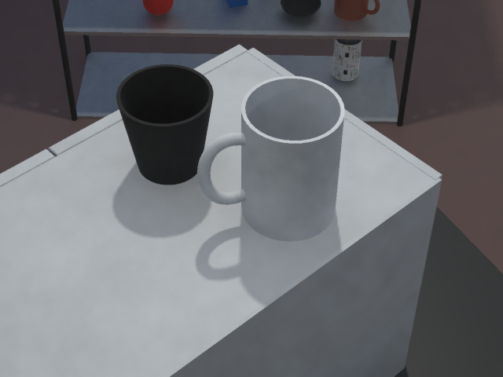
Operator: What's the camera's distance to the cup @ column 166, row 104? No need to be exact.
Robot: 33 in
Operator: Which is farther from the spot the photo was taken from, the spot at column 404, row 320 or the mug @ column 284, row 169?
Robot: the spot at column 404, row 320
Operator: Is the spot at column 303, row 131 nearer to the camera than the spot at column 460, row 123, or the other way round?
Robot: the spot at column 303, row 131
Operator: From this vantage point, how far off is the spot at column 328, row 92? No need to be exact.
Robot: 30 in
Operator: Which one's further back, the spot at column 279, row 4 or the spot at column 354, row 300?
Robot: the spot at column 279, row 4
